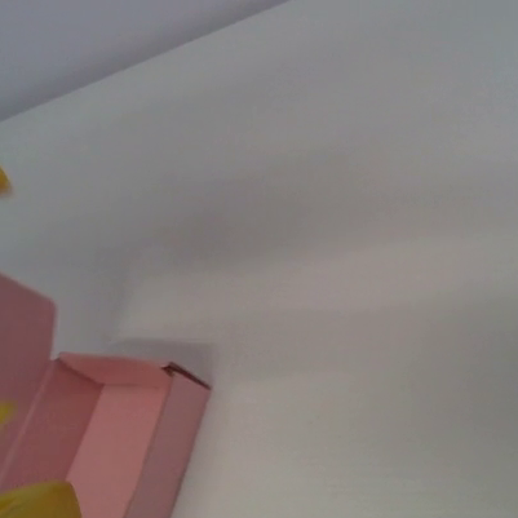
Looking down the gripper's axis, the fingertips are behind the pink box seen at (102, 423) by 0.206 metres.
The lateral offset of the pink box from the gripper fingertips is 0.158 metres left.
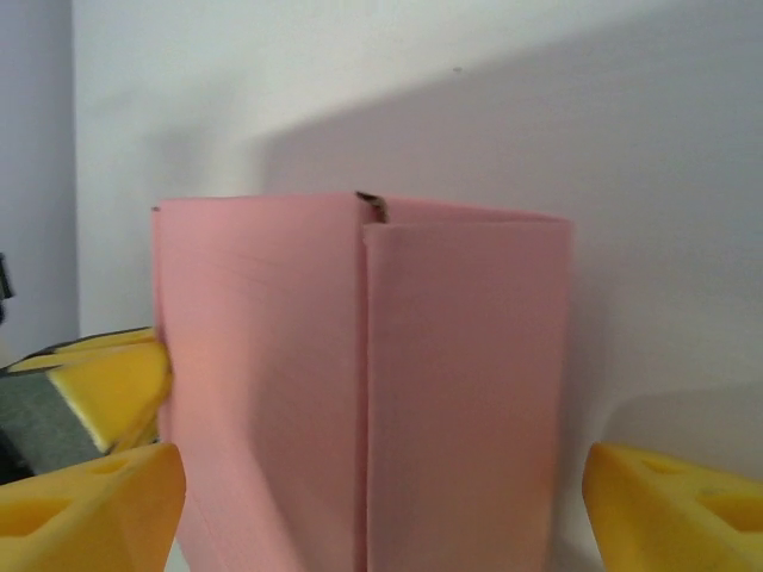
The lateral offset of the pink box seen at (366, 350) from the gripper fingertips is 0.003 metres left.
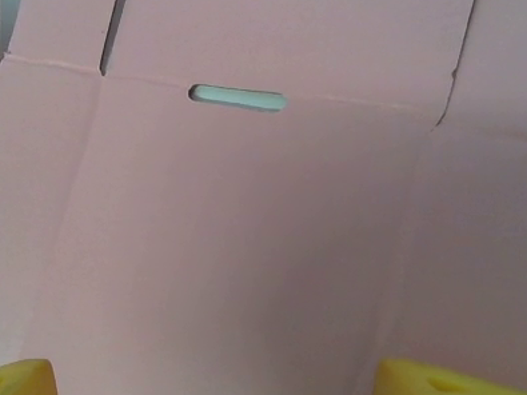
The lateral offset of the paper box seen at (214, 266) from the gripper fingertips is 0.003 metres left.
